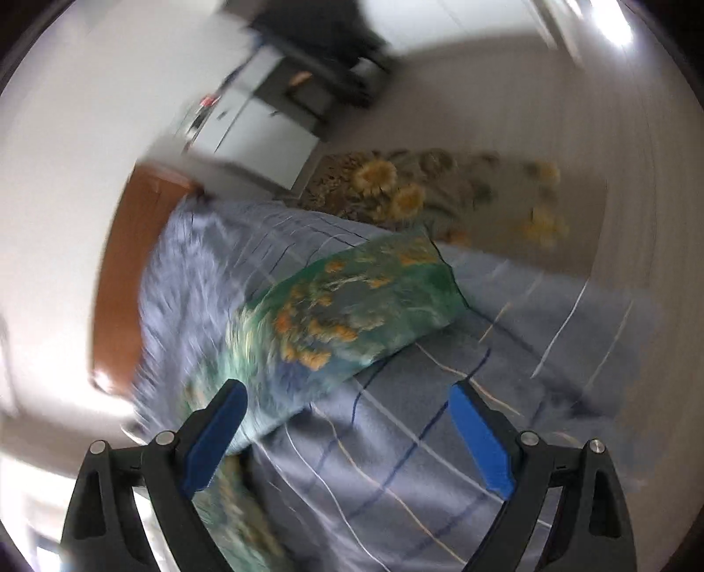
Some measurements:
Who is nearer to the camera, the surface at (446,224) or the surface at (412,416)? the surface at (412,416)
Estimate the camera's range to the surface at (522,125). Answer in cm. around 68.4 centimetres
At what distance from the camera does the surface at (233,219) appear, in cm? around 68.6 centimetres
What depth does the camera see the surface at (400,481) at, in cm? around 12.7 centimetres
Compute the depth of the surface at (280,252) in camera coordinates. Answer in cm. around 36.4 centimetres
What is the depth value of the surface at (401,429), in cm? around 13.9 centimetres
How far is the surface at (401,429) located from the surface at (400,481), in cm? around 3.2 centimetres
